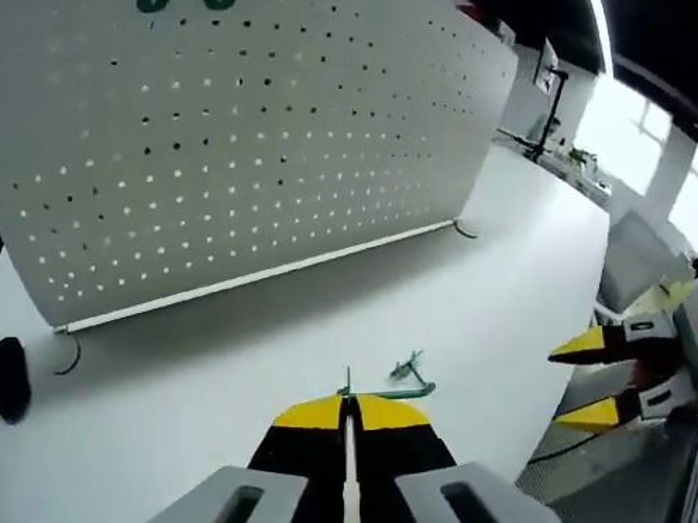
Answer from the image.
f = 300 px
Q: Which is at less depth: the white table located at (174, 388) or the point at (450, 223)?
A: The white table located at (174, 388) sits closer.
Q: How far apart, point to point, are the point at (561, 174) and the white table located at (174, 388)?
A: Roughly 135.0 inches.
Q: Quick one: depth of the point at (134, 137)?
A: Roughly 6.8 inches from the viewpoint.
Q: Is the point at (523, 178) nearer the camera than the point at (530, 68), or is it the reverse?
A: The point at (523, 178), by the look of it.
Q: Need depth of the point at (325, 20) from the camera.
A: About 7.8 inches from the camera.
